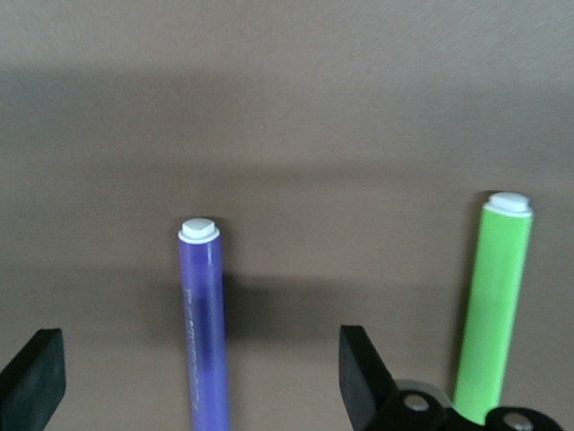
If you cropped inward from the right edge of this photo, which would be cut off first, the purple pen at (198, 238) or the green pen at (506, 214)? the green pen
To guard the green pen at (506, 214) against a sideways collision with the purple pen at (198, 238), on which side of the green pen at (506, 214) should a bumper go, left or right? left
